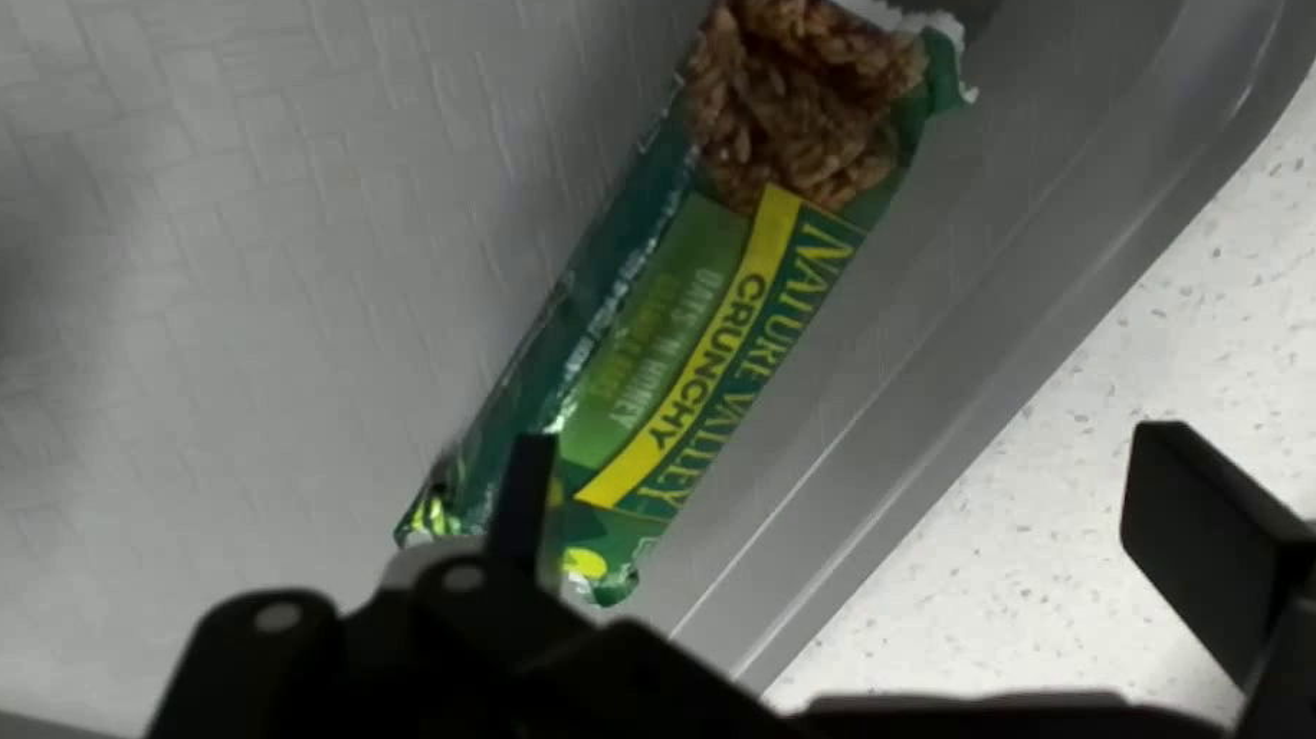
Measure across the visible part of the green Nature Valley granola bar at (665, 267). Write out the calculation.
Physical size: about 4.1 cm
Edges: (597, 220), (788, 351)
Size in pixels = sqrt((788 - 597)^2 + (351 - 220)^2) = 232 px
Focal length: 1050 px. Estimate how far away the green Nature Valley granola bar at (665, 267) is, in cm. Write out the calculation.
Depth = focal length * physical size / size in pixels = 1050 * 4.1 / 232 = 18.6 cm
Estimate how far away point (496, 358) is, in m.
0.202
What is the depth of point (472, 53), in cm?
17.2
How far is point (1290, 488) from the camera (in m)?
0.281
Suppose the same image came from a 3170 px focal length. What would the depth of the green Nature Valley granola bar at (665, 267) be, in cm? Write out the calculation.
Depth = focal length * physical size / size in pixels = 3170 * 4.1 / 232 = 56.0 cm
